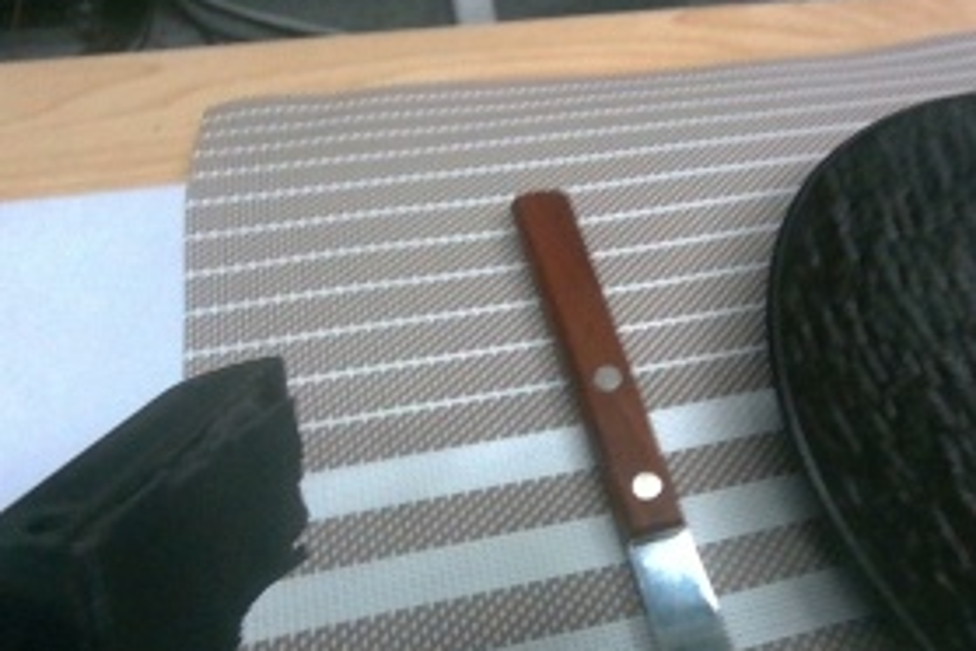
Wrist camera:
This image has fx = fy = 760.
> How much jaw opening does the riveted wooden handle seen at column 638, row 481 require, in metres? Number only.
0.013
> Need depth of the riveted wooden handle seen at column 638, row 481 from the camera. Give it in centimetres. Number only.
15.9
